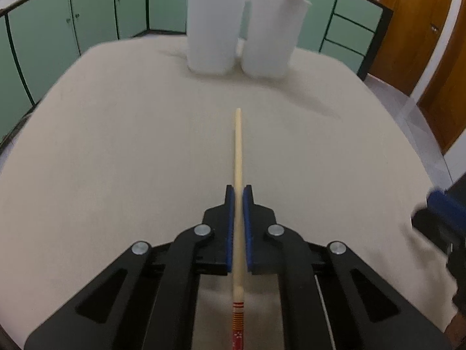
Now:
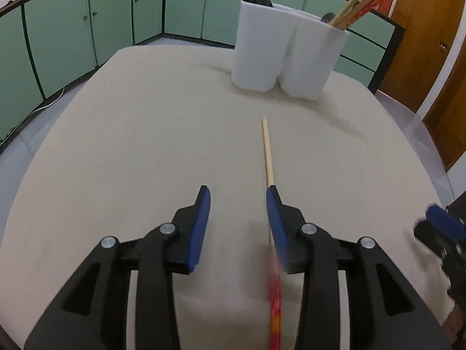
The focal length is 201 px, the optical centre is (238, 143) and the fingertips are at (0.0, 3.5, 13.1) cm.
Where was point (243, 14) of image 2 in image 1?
out of view
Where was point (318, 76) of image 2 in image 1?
[279, 51]
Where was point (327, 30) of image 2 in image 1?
[282, 0]
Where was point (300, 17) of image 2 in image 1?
out of view
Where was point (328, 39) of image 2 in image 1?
[285, 10]
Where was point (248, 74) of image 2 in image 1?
[203, 57]
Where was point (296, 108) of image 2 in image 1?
[262, 90]
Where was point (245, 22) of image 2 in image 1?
[193, 2]
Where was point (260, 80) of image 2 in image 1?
[216, 62]
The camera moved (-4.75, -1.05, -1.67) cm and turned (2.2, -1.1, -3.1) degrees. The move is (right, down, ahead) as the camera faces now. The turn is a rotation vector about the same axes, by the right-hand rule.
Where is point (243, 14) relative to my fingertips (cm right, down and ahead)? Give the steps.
In image 1: out of view, so can't triangulate
Estimated depth ≈ 19.8 cm
Right of the camera ≈ 0.6 cm
Down from the camera ≈ -15.0 cm
From the fingertips = (right, down, depth) − fingertips = (0.6, -15.0, 19.8) − (0.0, 3.5, 13.1) = (0.6, -18.5, 6.7) cm
If I closed now, would that point be between the fingertips? no
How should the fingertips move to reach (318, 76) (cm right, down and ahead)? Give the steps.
In image 1: (279, 51)
Lens distortion: too large to triangulate
Estimated depth ≈ 25.2 cm
Right of the camera ≈ 11.1 cm
Down from the camera ≈ -9.4 cm
From the fingertips = (right, down, depth) − fingertips = (11.1, -9.4, 25.2) − (0.0, 3.5, 13.1) = (11.1, -12.9, 12.1) cm
If I closed now, would that point be between the fingertips? no
